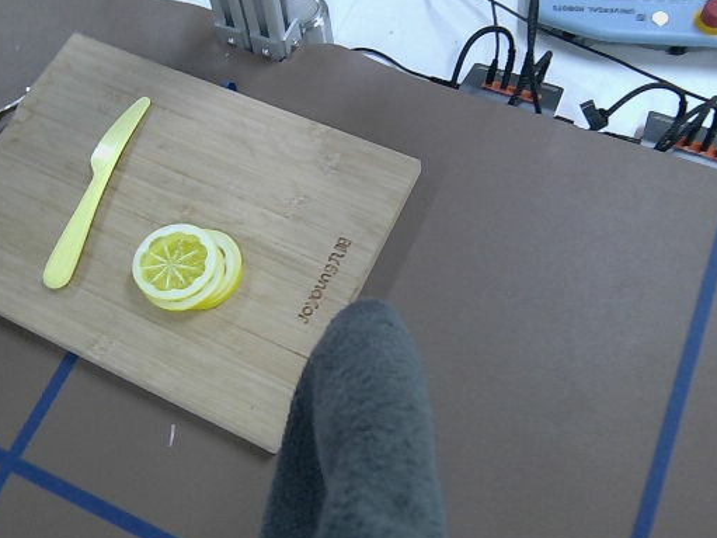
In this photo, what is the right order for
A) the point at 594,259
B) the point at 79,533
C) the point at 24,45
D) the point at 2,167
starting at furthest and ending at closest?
1. the point at 24,45
2. the point at 2,167
3. the point at 594,259
4. the point at 79,533

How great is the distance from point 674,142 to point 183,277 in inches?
17.11

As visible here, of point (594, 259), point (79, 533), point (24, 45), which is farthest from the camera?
point (24, 45)

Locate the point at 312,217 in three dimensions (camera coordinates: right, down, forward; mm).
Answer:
(-35, -39, 483)

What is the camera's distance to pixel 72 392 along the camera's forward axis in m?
0.452

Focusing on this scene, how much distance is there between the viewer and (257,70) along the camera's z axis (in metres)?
0.556

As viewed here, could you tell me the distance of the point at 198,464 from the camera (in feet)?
1.407

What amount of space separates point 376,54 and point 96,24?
0.278m

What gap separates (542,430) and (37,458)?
340mm

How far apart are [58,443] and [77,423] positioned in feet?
0.058

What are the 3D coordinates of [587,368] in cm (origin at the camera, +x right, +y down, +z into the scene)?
(15.5, 6.8, 44.4)

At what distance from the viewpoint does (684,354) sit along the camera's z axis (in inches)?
17.51

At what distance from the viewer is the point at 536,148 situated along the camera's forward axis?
514mm

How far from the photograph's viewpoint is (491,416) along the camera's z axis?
1.423 feet

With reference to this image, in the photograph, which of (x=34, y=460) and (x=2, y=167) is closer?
(x=34, y=460)

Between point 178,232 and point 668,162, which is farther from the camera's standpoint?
point 668,162

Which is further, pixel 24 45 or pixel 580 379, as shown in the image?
pixel 24 45

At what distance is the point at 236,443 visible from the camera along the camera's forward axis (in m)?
0.434

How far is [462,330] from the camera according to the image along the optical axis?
45.8cm

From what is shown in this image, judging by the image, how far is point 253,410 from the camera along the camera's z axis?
428 mm

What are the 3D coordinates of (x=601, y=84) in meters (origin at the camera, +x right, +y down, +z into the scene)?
(0.237, -0.180, 0.643)

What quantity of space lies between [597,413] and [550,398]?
0.100ft

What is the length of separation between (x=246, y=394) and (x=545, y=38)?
483mm
